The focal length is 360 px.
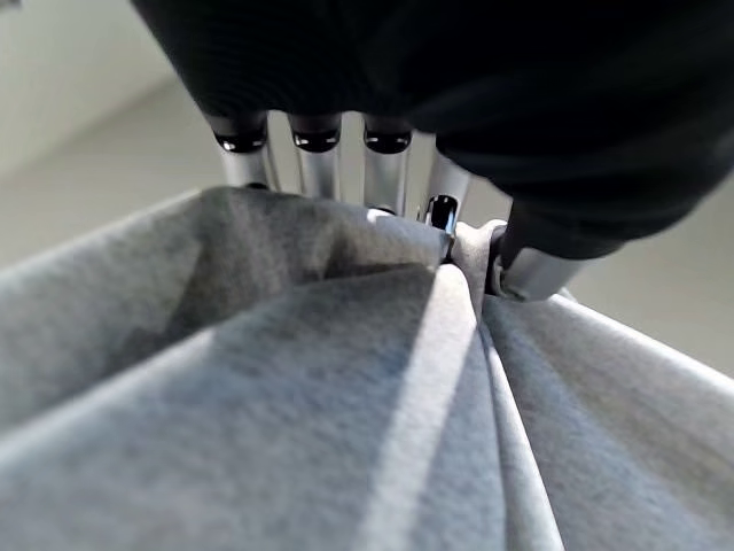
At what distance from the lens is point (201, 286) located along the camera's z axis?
0.293 ft

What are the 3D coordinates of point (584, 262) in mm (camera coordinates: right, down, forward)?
(48, -8, 83)

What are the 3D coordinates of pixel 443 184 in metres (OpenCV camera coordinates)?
(0.024, -0.039, 0.124)

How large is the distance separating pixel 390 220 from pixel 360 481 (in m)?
0.071

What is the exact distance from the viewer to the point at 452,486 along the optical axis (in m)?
0.065

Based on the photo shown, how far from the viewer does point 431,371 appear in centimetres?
8.3

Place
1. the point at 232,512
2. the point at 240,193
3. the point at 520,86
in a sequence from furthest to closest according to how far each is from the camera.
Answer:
the point at 240,193 > the point at 232,512 > the point at 520,86

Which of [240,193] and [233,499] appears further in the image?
[240,193]

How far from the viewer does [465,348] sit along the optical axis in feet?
0.283

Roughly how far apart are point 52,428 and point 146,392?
15 mm

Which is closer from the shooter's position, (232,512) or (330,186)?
(232,512)

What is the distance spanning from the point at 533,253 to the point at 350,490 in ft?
0.202

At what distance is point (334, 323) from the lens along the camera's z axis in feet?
0.314

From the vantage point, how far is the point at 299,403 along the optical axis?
0.262ft

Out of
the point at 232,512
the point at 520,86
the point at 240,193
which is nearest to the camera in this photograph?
the point at 520,86

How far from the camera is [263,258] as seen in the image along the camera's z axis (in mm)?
101

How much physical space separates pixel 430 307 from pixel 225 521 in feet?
0.219

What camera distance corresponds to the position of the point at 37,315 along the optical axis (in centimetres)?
7.1

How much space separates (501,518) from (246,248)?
0.086 metres

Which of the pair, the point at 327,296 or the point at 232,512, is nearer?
the point at 232,512

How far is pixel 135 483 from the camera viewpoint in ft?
0.220

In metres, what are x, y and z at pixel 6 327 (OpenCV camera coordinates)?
(-0.071, 0.006, 0.068)
